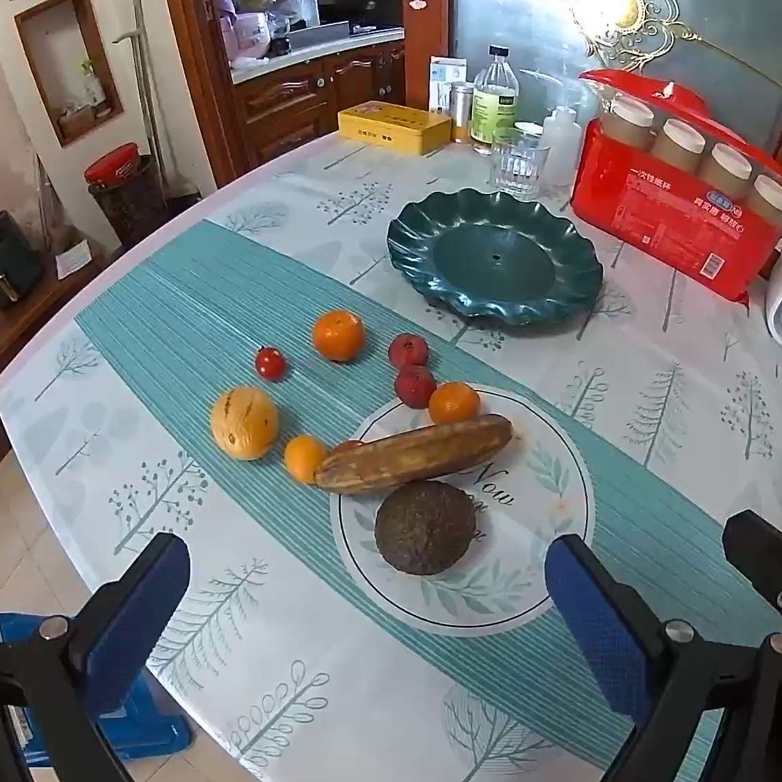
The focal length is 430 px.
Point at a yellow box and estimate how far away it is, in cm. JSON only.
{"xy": [393, 126], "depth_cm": 57.5}
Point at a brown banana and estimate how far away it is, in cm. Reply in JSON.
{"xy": [412, 456], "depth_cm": 26.4}
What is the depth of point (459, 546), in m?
0.249
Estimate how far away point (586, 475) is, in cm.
31.0
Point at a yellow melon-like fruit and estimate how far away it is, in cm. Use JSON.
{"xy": [245, 422], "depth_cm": 29.8}
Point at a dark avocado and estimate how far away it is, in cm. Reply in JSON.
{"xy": [425, 527], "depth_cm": 24.1}
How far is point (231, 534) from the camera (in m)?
0.303
